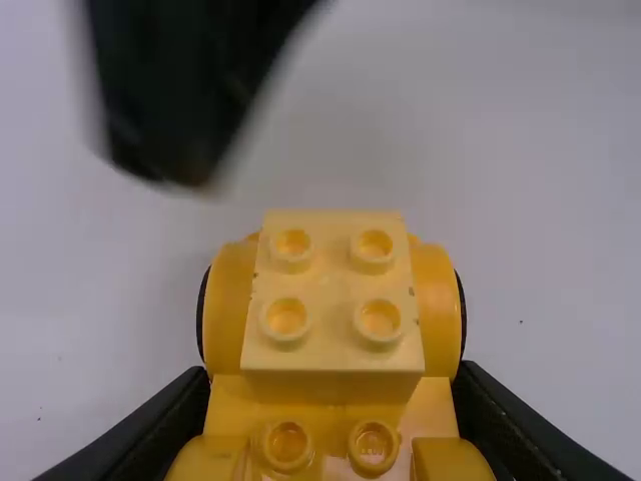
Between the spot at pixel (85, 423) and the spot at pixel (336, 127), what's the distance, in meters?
roughly 0.136 meters
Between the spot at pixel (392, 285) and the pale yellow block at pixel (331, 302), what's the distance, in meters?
roughly 0.012 meters
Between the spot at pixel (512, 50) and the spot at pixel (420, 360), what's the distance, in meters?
roughly 0.213 meters
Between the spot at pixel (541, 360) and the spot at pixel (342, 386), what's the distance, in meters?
roughly 0.071 meters
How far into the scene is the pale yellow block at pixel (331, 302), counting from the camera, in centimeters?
The pale yellow block at pixel (331, 302) sits about 6.9 centimeters away.
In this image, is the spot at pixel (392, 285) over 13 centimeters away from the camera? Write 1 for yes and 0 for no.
0
